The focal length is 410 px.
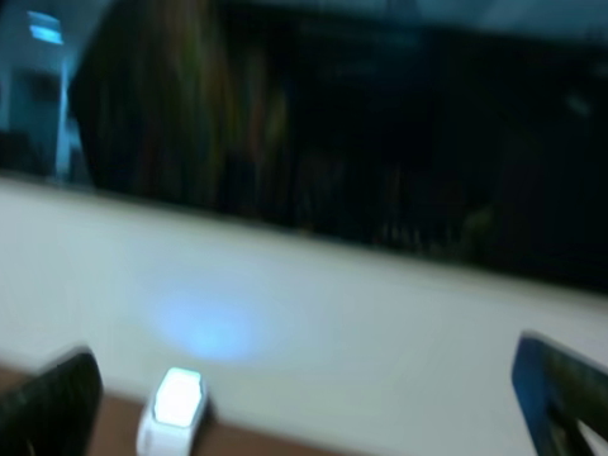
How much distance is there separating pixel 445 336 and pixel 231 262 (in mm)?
400

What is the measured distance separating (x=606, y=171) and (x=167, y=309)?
0.786 m

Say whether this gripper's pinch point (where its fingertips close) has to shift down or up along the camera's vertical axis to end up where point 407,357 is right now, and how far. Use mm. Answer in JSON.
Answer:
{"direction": "down", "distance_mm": 196}

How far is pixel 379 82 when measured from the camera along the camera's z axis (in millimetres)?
674

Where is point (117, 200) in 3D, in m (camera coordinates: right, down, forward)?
(-0.353, -0.052, 0.769)

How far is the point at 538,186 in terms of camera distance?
2.170ft

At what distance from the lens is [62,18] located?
0.733 m

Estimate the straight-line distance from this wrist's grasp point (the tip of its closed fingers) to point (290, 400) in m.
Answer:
0.740

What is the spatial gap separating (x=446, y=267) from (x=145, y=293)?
0.558 meters

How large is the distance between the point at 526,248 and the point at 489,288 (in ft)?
0.285

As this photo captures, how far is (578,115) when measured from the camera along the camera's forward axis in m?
0.638

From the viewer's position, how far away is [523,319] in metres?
0.695

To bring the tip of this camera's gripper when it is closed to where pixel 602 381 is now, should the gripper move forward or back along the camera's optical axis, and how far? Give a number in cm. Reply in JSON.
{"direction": "back", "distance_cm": 2.2}

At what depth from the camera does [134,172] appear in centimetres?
75.7

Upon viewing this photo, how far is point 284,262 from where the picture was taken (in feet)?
2.425

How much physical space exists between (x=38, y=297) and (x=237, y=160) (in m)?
0.507

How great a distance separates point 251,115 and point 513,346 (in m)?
0.598

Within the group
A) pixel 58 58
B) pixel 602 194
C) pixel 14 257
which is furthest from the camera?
pixel 14 257

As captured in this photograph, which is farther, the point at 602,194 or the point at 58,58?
the point at 58,58

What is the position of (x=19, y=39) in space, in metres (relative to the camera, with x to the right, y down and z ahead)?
(-0.533, -0.353, 0.751)

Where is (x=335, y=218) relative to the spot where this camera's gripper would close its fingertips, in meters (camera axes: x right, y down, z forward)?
(0.056, -0.051, 0.620)

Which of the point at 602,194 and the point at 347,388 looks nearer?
the point at 602,194

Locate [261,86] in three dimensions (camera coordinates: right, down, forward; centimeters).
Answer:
(-7.3, -24.2, 70.1)

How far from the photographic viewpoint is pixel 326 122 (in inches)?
27.36

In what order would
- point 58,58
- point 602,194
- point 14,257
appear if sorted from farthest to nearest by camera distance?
point 14,257 > point 58,58 > point 602,194

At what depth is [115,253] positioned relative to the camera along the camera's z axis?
2.575ft
